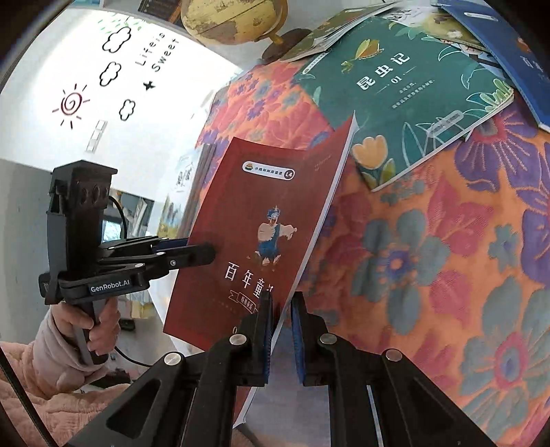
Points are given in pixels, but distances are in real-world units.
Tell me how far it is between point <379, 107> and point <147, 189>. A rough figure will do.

Taking depth into account, point <379, 107> and point <147, 189> are 1612 millimetres apart.

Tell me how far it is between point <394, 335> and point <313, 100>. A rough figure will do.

Taking depth into account, point <394, 335> and point <313, 100> are 238 millimetres apart.

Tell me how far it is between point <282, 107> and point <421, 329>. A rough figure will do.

Taking depth into account, point <282, 107> and point <421, 329> are 290 millimetres apart.

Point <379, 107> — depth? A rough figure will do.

Point <379, 107> lies at roughly 138 millimetres from the camera.

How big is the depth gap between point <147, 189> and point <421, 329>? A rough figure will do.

The distance from the camera to point <147, 189> minus the distance to point <421, 329> comes out to 1228 millimetres.

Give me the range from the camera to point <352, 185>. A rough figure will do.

The estimated depth of point <352, 185> from the camera is 156 millimetres.

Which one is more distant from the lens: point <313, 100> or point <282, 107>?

Out of point <313, 100> and point <282, 107>, the one further from the camera is point <282, 107>.

